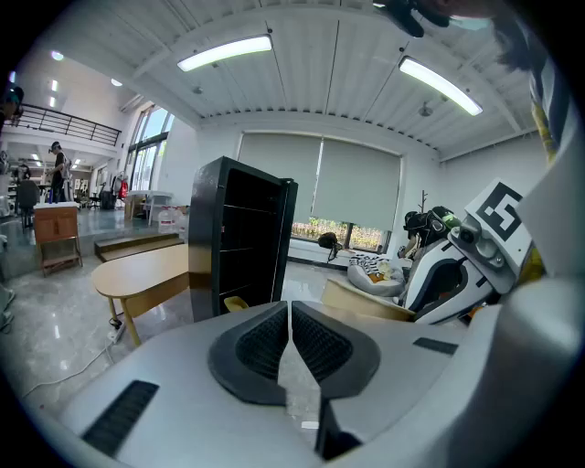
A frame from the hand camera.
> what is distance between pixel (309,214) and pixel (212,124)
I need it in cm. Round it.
302 cm
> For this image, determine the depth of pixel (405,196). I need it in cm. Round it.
244 cm
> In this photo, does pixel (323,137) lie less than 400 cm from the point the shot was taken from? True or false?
true
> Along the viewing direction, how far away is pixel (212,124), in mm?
2374 mm
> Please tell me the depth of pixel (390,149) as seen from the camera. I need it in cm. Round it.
229 cm
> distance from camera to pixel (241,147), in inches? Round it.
100 in
